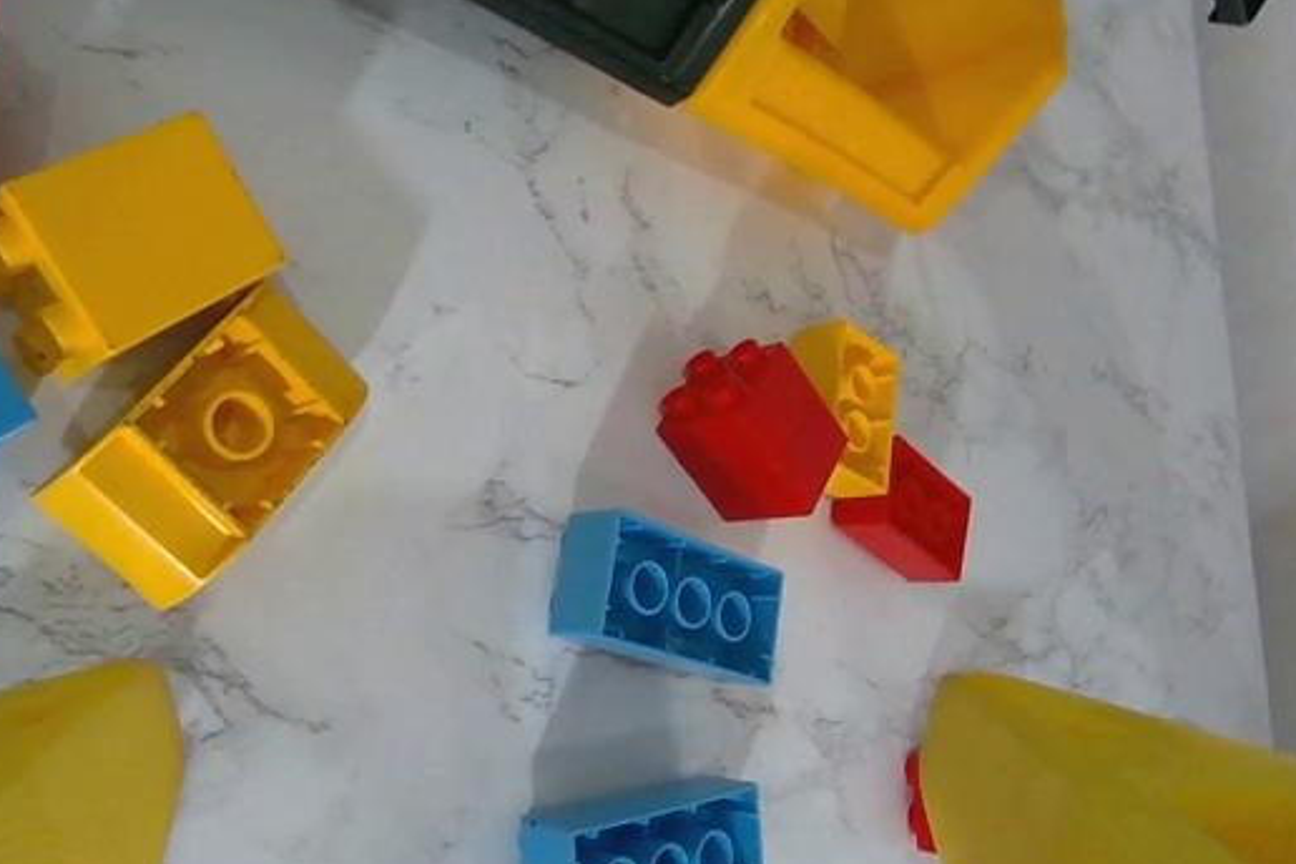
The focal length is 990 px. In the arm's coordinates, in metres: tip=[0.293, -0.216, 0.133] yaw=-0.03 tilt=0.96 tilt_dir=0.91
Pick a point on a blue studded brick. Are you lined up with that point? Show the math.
Blue studded brick: pixel (666, 596)
Where the gripper would land, going straight down: (142, 665)
Gap right in the image: about 0.119 m
Gap up in the image: about 0.016 m
Image right, in the arm's axes = (cos(yaw), sin(yaw)) = (cos(-0.03), sin(-0.03)) = (1.000, -0.030)
Image up, in the arm's axes = (-sin(yaw), cos(yaw)) = (0.030, 1.000)
Move = gap right * image right + gap up * image up = 0.119 * (1.000, -0.030) + 0.016 * (0.030, 1.000) = (0.119, 0.012) m
Target = tip + move = (0.293, -0.216) + (0.119, 0.012) = (0.412, -0.204) m
Length of the move = sqrt(0.119^2 + 0.012^2) = 0.120 m
Lined up (within 0.02 m)? 0.120 >= 0.02, so no
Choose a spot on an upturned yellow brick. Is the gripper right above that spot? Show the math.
Upturned yellow brick: pixel (207, 445)
Where the gripper would land, going straight down: (142, 665)
Gap right in the image: about 0.001 m
Gap up in the image: about 0.040 m
Image right, in the arm's axes = (cos(yaw), sin(yaw)) = (cos(-0.03), sin(-0.03)) = (1.000, -0.030)
Image up, in the arm's axes = (-sin(yaw), cos(yaw)) = (0.030, 1.000)
Move = gap right * image right + gap up * image up = 0.001 * (1.000, -0.030) + 0.040 * (0.030, 1.000) = (0.002, 0.040) m
Target = tip + move = (0.293, -0.216) + (0.002, 0.040) = (0.295, -0.176) m
Length of the move = sqrt(0.002^2 + 0.040^2) = 0.040 m
Lined up (within 0.02 m)? 0.040 >= 0.02, so no
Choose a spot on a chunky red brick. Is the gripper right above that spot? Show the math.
Chunky red brick: pixel (752, 430)
Where the gripper would land, going straight down: (142, 665)
Gap right in the image: about 0.142 m
Gap up in the image: about 0.060 m
Image right, in the arm's axes = (cos(yaw), sin(yaw)) = (cos(-0.03), sin(-0.03)) = (1.000, -0.030)
Image up, in the arm's axes = (-sin(yaw), cos(yaw)) = (0.030, 1.000)
Move = gap right * image right + gap up * image up = 0.142 * (1.000, -0.030) + 0.060 * (0.030, 1.000) = (0.144, 0.056) m
Target = tip + move = (0.293, -0.216) + (0.144, 0.056) = (0.437, -0.160) m
Length of the move = sqrt(0.144^2 + 0.056^2) = 0.155 m
Lined up (within 0.02 m)? 0.155 >= 0.02, so no
